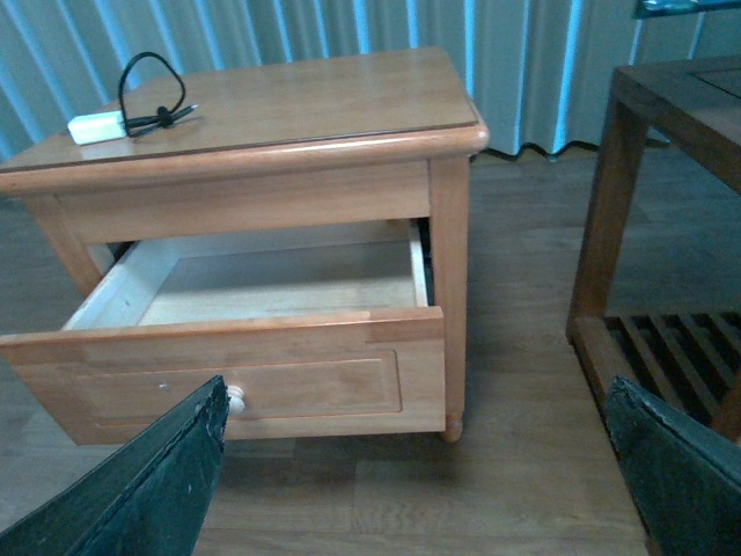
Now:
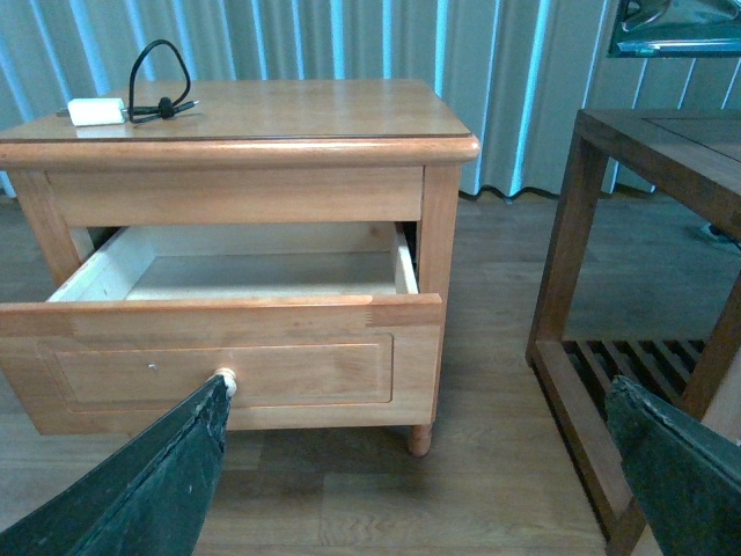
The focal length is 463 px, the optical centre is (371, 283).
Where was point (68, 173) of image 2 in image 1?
[75, 194]
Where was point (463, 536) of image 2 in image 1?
[494, 526]
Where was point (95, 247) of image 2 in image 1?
[115, 258]
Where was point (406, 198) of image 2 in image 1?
[413, 194]
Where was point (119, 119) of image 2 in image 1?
[120, 134]
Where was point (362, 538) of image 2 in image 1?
[394, 525]
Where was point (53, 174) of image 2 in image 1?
[63, 196]
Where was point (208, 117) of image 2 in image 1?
[208, 121]
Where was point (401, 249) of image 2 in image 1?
[412, 246]
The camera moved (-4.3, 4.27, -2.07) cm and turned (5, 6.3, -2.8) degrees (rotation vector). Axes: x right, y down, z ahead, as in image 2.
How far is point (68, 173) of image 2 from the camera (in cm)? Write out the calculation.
In image 1: (75, 194)
Lens distortion: small
With the camera's turn undone = (75, 194) rotated by (-5, -6.3, 2.8) degrees = (7, 213)
Disparity in x = 7 - 68 = -61 px
Pixels from centre = 7 - 371 = -364 px
Depth = (focal length * move right - pixels from centre * move ahead) / disparity = (463 * (-4.3) - (-364) * (-2.07)) / (-61) = (-1990.9 - 753.48) / (-61) = -2744.38 / (-61) = 45.0 cm
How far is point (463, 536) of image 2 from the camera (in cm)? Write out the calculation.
In image 1: (494, 526)
Lens distortion: small
With the camera's turn undone = (494, 526) rotated by (-5, -6.3, 2.8) degrees = (432, 579)
Disparity in y = 579 - 536 = 43 px
Pixels from centre = 579 - 283 = 296 px
Depth = (focal length * move down - pixels from centre * move ahead) / disparity = (463 * 4.27 - 296 * (-2.07)) / 43 = (1977.01 - (-612.72)) / 43 = 2589.73 / 43 = 60.2 cm
